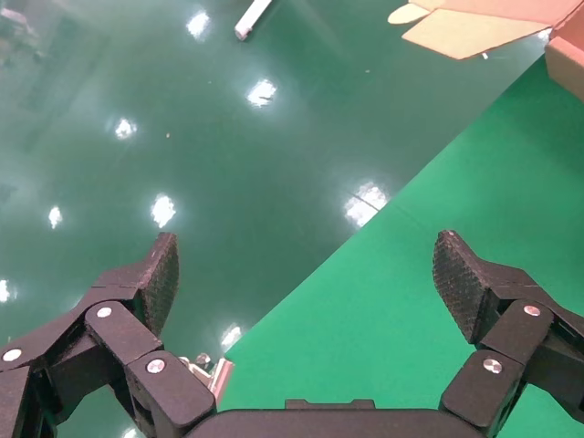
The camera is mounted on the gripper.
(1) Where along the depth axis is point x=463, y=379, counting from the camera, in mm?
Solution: 81
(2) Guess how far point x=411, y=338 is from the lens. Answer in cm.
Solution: 31.7
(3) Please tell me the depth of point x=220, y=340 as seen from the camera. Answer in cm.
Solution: 46.3
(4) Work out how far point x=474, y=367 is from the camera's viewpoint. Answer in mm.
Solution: 84
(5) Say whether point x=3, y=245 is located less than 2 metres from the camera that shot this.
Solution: Yep
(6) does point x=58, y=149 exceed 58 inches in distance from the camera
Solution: Nope
